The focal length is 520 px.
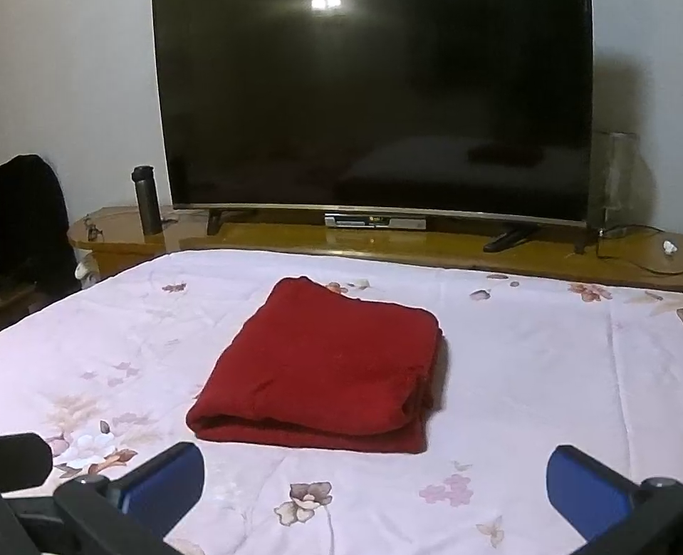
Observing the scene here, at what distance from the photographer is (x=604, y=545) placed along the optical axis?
63 millimetres

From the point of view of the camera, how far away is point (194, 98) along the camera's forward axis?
4.612ft

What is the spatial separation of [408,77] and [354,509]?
1.084m

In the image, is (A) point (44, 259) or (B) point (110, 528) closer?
(B) point (110, 528)

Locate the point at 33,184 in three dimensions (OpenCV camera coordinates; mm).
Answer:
(-1345, -434, 2028)

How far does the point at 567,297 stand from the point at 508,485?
38.1cm

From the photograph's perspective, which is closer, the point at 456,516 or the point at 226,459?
the point at 456,516

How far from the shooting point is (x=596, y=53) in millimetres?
1223

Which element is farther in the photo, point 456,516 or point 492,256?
point 492,256

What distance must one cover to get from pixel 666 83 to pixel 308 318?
124.8 centimetres

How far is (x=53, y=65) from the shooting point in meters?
1.887

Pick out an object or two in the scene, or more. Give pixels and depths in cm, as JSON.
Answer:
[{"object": "television", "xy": [377, 86], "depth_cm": 121.8}]

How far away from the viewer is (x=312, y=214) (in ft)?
4.714

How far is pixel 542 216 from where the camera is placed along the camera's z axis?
3.881 feet

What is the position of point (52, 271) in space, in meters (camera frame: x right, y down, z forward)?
(-1.252, -0.057, 2.069)

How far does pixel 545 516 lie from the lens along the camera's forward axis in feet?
0.905

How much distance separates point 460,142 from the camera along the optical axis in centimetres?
119.6

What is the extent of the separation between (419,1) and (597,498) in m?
1.224
